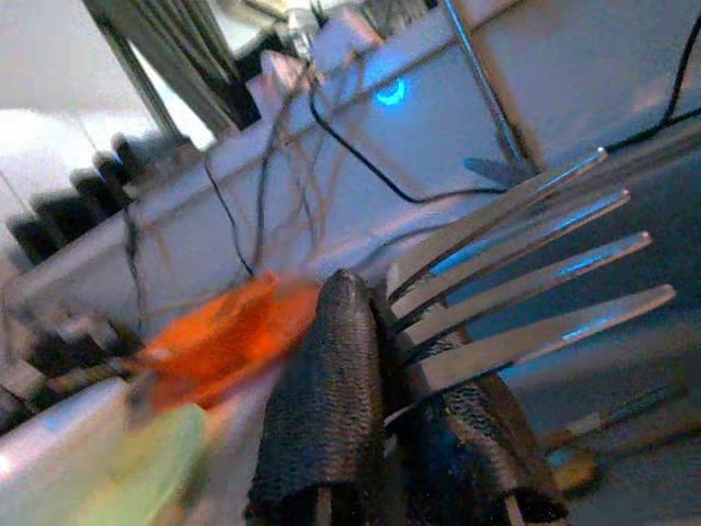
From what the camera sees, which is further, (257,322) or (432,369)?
(257,322)

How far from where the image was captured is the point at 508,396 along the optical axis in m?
0.064

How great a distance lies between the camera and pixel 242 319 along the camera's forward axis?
45.4 cm

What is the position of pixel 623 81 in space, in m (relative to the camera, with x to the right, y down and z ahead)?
(0.285, -0.183, 0.453)

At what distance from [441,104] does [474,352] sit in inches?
19.23

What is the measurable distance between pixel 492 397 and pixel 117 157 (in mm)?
767

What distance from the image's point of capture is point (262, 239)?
2.026 feet

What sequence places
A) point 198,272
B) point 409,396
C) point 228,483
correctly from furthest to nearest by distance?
1. point 198,272
2. point 228,483
3. point 409,396

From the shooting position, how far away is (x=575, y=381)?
438 mm

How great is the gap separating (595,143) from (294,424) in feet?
1.710

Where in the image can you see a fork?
[526, 279]

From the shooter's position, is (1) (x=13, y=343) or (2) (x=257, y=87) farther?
(1) (x=13, y=343)

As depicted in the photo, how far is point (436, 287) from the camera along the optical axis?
81mm

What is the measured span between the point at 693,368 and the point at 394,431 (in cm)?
44.8

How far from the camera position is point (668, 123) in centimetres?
44.6

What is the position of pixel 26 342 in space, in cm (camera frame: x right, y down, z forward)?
(-53.5, 14.1, 71.9)

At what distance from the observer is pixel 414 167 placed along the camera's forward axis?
544 mm

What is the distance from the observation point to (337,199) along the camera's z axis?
1.924 ft
